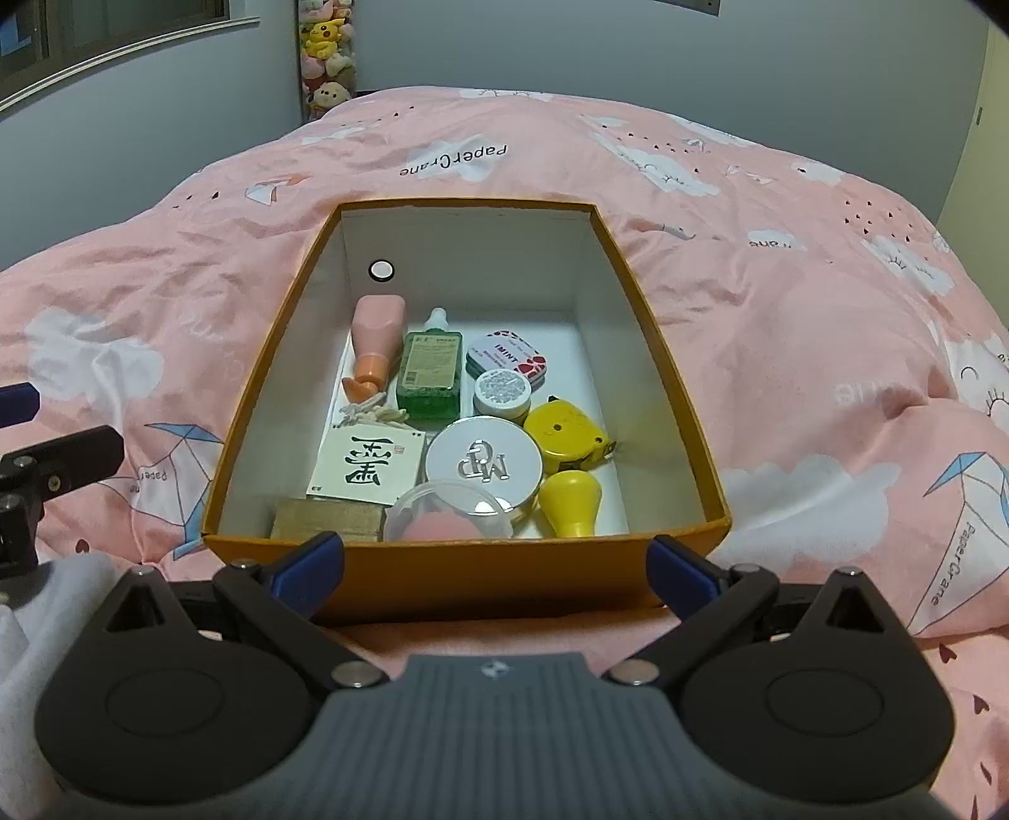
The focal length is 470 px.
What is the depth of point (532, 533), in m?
0.28
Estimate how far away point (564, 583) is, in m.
0.20
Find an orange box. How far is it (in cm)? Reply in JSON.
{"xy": [544, 272], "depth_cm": 40.6}
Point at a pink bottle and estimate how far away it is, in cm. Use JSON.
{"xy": [379, 317], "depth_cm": 35.6}
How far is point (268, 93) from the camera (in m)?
1.49
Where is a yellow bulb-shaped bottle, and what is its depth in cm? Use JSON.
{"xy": [572, 494], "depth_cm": 27.5}
